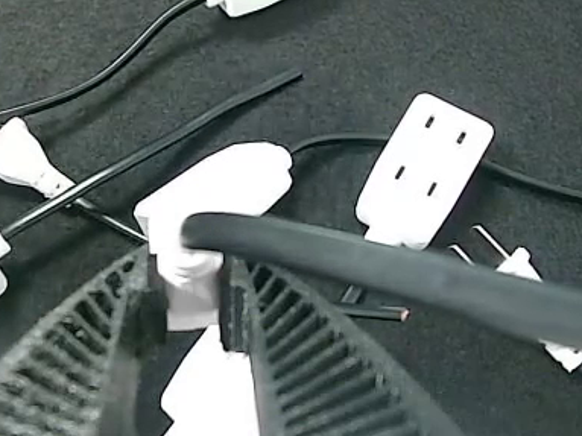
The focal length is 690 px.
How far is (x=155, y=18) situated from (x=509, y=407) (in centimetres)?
20.2

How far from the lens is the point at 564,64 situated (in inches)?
11.06

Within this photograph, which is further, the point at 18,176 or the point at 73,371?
the point at 18,176

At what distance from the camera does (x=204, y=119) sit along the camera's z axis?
26.7 cm

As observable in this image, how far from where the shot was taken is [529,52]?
0.930 ft

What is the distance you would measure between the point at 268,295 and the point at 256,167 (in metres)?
0.12

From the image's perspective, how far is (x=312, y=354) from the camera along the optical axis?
0.354 ft

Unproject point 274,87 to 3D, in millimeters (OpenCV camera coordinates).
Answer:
(-7, -53, 275)

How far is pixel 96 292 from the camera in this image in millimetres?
123

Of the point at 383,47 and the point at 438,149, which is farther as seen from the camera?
the point at 383,47

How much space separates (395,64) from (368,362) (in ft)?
0.65

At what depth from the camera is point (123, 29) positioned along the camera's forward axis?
28.8 centimetres

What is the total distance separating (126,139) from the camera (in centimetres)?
26.5

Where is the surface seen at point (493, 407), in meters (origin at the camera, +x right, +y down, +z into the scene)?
(0.062, 0.059, 0.224)

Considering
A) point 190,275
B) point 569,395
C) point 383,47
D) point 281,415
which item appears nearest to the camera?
point 281,415

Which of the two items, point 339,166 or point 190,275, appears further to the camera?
point 339,166

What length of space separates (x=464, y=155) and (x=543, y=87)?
0.207 feet

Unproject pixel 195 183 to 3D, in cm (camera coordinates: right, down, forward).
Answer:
(-3.2, -1.2, 23.0)

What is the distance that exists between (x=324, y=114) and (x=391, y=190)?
5.0 centimetres

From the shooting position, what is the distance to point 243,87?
27.5 centimetres

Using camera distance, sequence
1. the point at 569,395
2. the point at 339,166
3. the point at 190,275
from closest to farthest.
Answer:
the point at 190,275, the point at 569,395, the point at 339,166

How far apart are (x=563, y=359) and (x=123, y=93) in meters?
0.18

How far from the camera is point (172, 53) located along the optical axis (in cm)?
28.2
